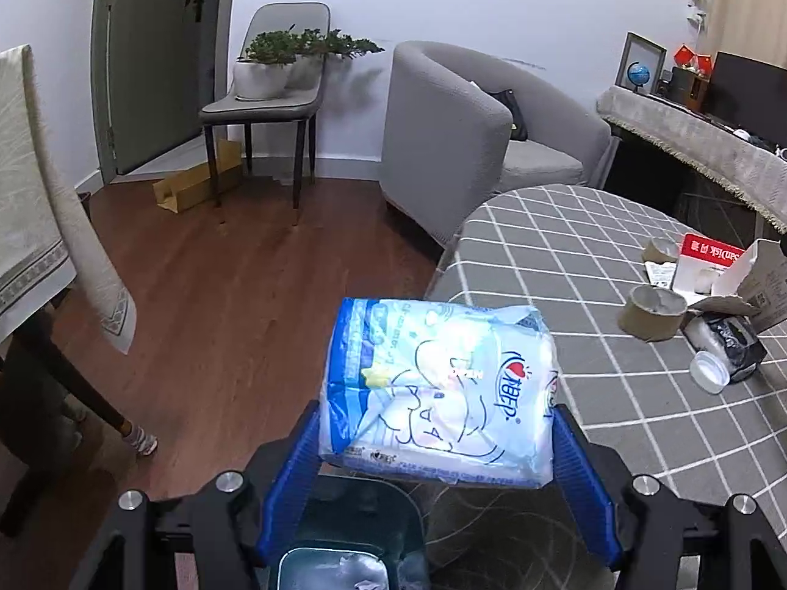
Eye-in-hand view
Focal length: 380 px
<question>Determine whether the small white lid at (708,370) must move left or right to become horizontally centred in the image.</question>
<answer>Left.</answer>
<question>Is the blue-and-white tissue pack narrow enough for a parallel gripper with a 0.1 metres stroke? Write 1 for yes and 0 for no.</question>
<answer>1</answer>
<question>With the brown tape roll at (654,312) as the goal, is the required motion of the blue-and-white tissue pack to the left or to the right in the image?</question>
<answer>Right.</answer>
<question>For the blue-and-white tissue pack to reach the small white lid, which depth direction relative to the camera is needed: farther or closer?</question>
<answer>Farther.</answer>
